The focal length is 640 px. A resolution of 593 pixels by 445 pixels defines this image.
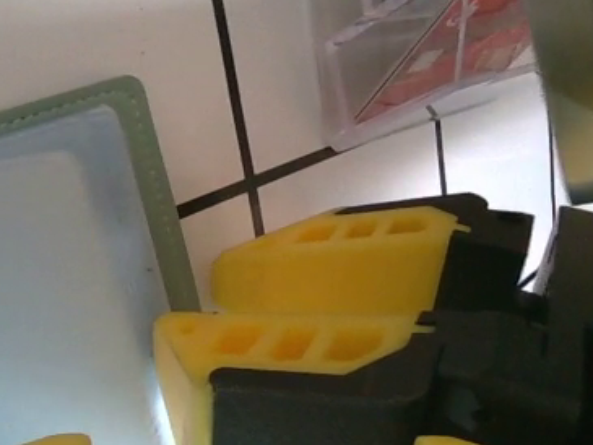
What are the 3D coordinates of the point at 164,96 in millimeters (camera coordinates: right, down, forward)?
(-34, -32, 162)

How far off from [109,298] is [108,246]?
0.013 metres

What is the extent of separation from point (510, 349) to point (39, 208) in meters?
0.100

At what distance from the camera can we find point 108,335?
153mm

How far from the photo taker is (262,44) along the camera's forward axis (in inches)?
7.23

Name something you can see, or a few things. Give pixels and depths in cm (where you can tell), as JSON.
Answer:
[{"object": "small clear plastic tray", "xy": [353, 82]}, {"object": "red card", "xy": [450, 41], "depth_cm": 18.4}]

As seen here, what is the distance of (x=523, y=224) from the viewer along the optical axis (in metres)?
0.151

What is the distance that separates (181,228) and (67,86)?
0.152ft

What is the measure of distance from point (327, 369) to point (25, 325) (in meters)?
0.072

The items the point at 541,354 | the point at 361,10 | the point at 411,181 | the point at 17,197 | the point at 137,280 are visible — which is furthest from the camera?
the point at 411,181

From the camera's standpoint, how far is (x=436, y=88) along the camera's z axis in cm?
19.7

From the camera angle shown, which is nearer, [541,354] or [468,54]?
[541,354]

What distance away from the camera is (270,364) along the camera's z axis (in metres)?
0.112

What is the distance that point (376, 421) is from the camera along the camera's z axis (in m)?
0.097

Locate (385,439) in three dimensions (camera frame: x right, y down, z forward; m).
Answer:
(0.013, 0.033, 0.097)

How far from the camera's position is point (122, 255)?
0.154 m

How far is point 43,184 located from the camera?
0.456ft

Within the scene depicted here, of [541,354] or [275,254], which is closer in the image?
[541,354]
